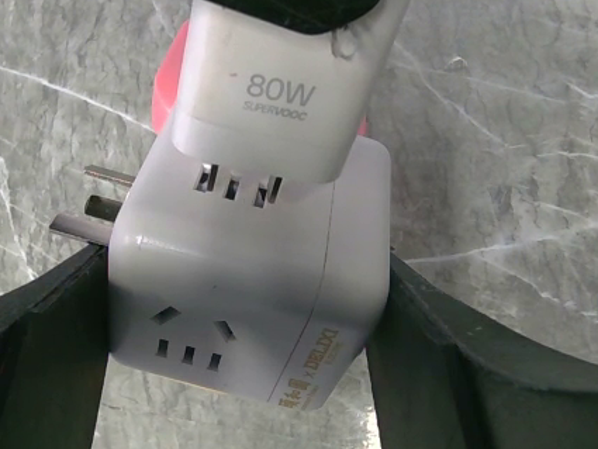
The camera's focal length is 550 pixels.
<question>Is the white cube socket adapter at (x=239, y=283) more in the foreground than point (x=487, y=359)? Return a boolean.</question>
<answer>false</answer>
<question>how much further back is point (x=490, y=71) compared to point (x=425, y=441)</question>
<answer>~158 mm</answer>
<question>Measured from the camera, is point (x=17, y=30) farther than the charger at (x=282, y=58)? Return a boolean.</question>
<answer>true</answer>
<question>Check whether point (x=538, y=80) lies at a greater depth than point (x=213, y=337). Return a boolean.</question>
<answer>true</answer>
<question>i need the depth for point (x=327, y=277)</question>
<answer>~109 mm</answer>
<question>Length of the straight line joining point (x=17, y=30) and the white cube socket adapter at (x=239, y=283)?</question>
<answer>~350 mm</answer>
